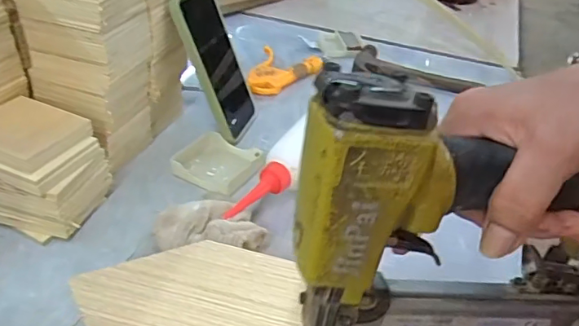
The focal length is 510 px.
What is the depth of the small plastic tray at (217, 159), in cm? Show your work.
Opposite edges: (170, 162), (265, 156)
True size: about 10.1 cm
Apparent size = sqrt((265 - 170)^2 + (162 - 156)^2) = 95 px
Distance = focal length * true size / apparent size = 510 * 10.1 / 95 = 54.2 cm
